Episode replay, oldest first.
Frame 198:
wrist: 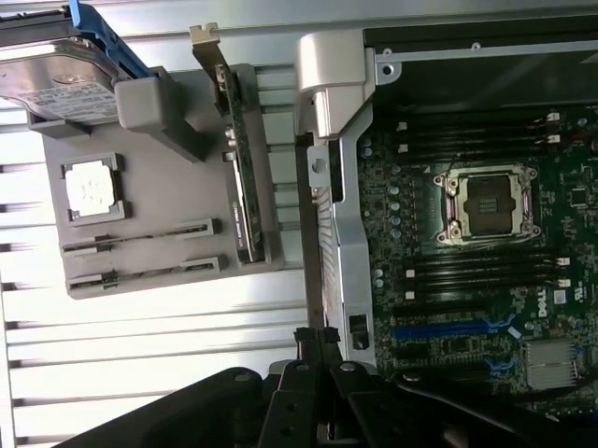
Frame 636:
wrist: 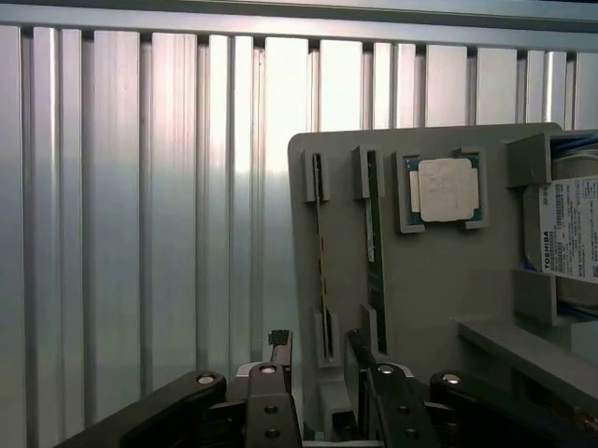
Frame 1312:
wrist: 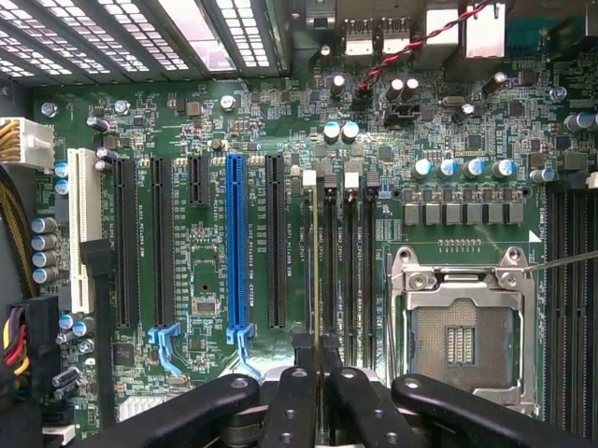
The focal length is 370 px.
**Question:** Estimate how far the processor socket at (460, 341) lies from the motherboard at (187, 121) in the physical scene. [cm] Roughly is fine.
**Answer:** 19 cm

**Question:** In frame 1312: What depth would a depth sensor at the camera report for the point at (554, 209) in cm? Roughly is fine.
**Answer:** 18 cm

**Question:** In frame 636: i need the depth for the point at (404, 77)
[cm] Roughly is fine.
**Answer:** 27 cm

